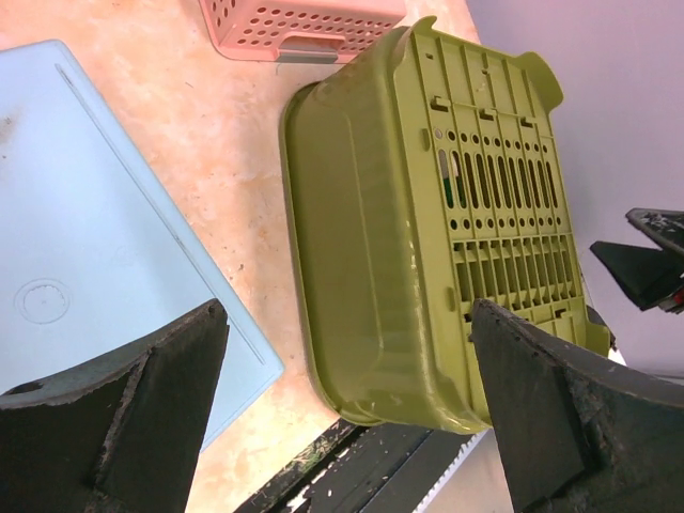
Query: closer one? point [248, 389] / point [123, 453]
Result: Point [123, 453].
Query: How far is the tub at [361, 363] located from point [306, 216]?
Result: 15.2 cm.
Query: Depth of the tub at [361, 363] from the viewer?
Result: 36.2 cm.
